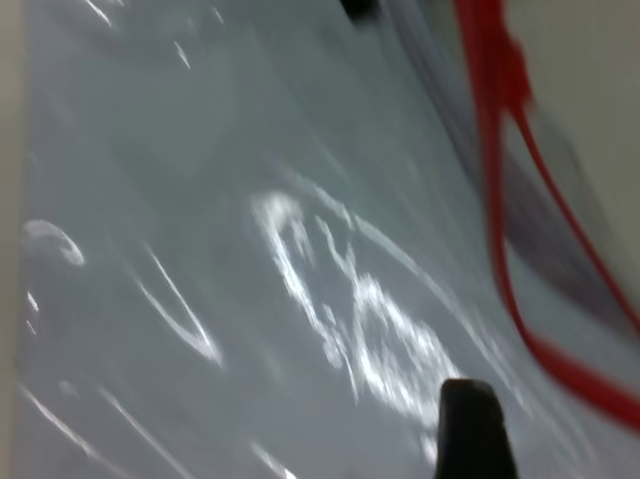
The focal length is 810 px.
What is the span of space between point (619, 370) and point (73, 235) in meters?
0.182

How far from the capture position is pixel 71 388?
26.8 centimetres

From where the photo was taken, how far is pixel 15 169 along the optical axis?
28.0 centimetres

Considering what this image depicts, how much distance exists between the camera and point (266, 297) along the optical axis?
265 millimetres

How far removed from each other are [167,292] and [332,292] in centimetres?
5.5

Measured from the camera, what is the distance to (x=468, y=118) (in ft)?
0.871

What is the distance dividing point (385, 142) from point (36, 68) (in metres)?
0.125

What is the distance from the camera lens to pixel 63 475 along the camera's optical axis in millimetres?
265

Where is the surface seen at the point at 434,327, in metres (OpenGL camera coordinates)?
(0.037, -0.028, -0.258)

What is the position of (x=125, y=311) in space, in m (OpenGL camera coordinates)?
(-0.064, -0.024, -0.269)

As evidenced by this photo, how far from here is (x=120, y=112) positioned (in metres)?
0.278

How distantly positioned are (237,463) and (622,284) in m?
0.134

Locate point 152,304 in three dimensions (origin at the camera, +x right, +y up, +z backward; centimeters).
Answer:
(-5.5, -2.1, -26.9)

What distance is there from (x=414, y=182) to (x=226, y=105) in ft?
0.227

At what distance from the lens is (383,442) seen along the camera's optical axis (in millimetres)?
255

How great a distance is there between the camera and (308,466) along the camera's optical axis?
0.842ft

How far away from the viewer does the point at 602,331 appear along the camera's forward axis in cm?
25.3

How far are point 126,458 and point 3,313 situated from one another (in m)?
0.064
